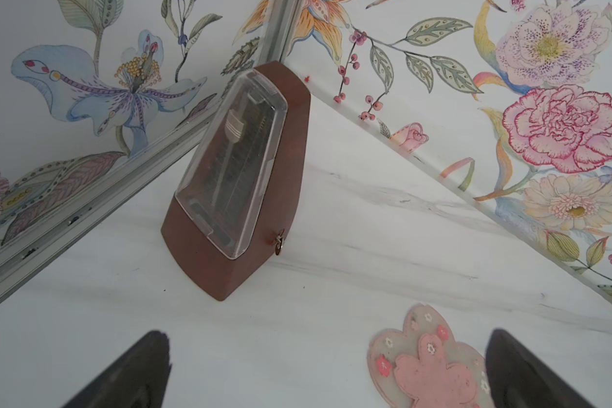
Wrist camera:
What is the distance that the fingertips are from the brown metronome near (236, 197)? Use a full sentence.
The straight-line distance between the gripper tips and the brown metronome near (236, 197) is 0.170 meters.
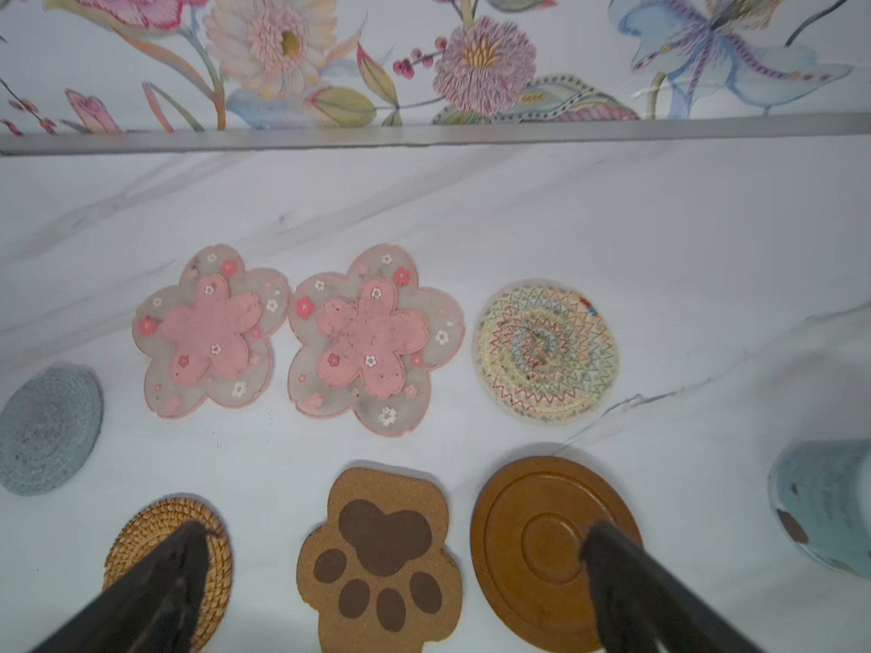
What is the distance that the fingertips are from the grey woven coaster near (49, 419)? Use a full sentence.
The straight-line distance between the gripper tips and the grey woven coaster near (49, 419) is 0.399 meters.
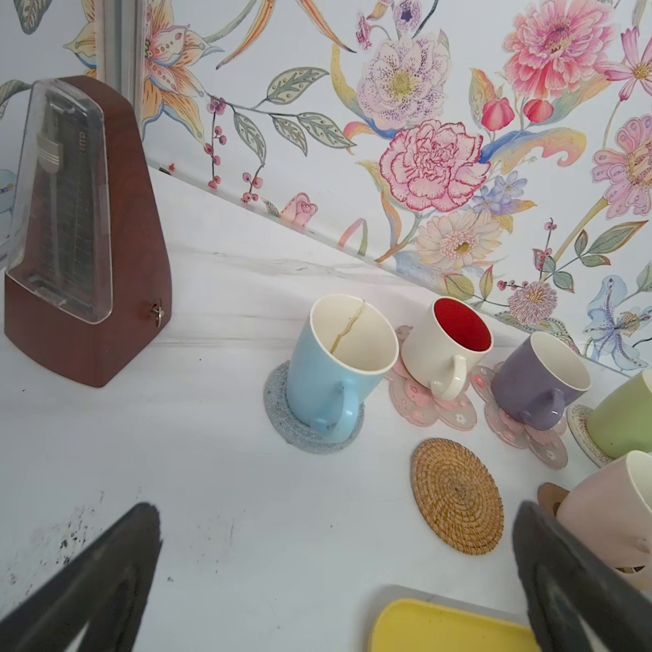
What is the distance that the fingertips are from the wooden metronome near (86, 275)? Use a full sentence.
The straight-line distance between the gripper tips and the wooden metronome near (86, 275) is 0.252 meters.
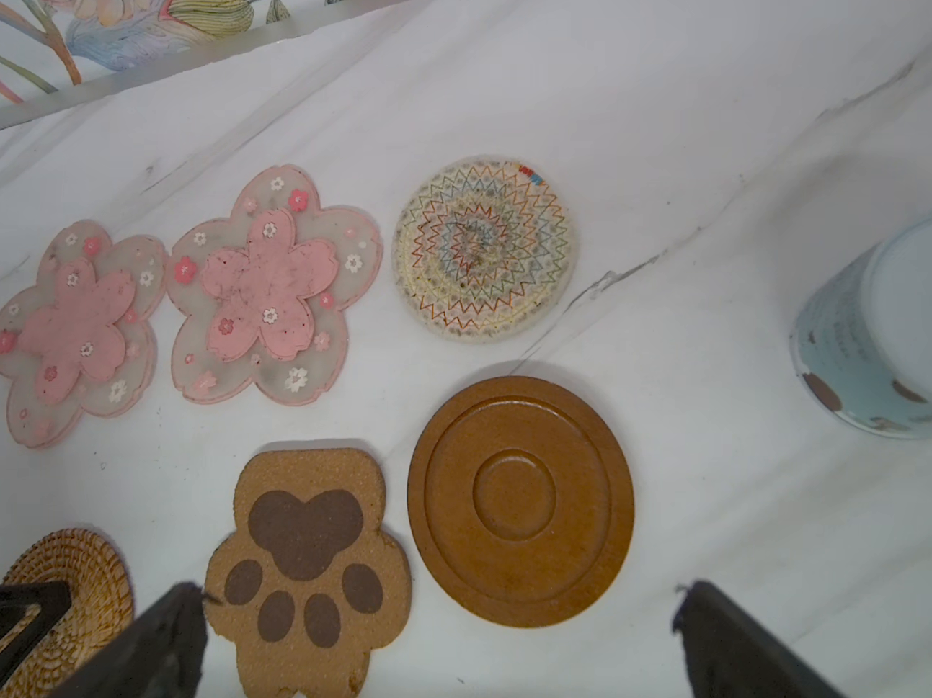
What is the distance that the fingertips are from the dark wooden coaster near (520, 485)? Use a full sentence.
The straight-line distance between the gripper tips and the dark wooden coaster near (520, 485) is 0.152 meters.
